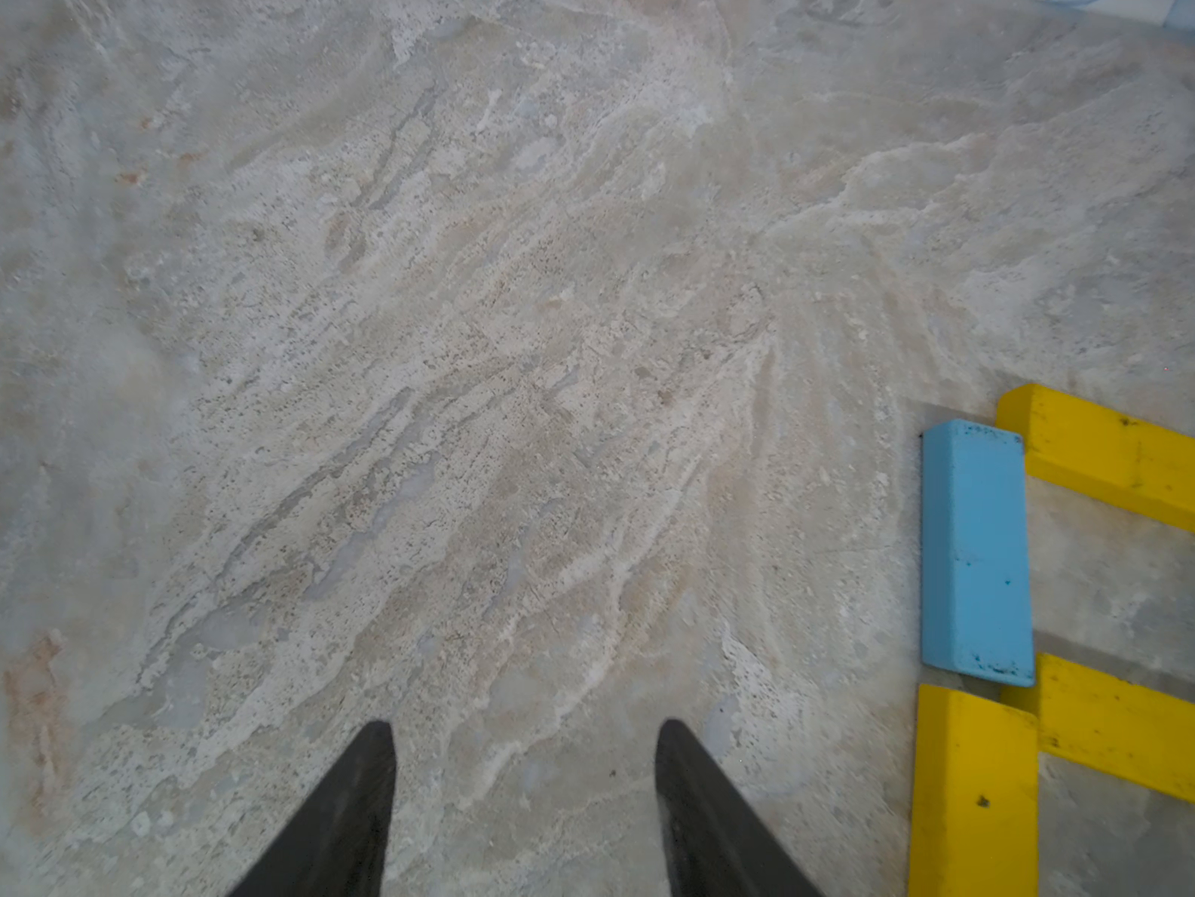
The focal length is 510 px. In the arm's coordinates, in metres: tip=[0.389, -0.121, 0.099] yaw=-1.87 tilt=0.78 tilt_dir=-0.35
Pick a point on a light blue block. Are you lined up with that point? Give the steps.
Light blue block: pixel (978, 551)
Where the gripper would land if lowered vertically: (515, 686)
Offset right in the picture ≈ 0.167 m
Offset up in the picture ≈ 0.042 m
Picture right, in the arm's axes = (cos(yaw), sin(yaw)) = (cos(-1.87), sin(-1.87)) = (-0.295, -0.956)
Picture up, in the arm's axes = (-sin(yaw), cos(yaw)) = (0.956, -0.295)
Move = offset right × picture right + offset up × picture up = 0.167 × (-0.295, -0.956) + 0.042 × (0.956, -0.295) = (-0.009, -0.172) m
Goal = tip + move = (0.389, -0.121) + (-0.009, -0.172) = (0.380, -0.293) m
Length of the move = √((-0.009)² + (-0.172)²) = 0.172 m
Lined up (within 0.02 m)? 0.172 ≥ 0.02, so no
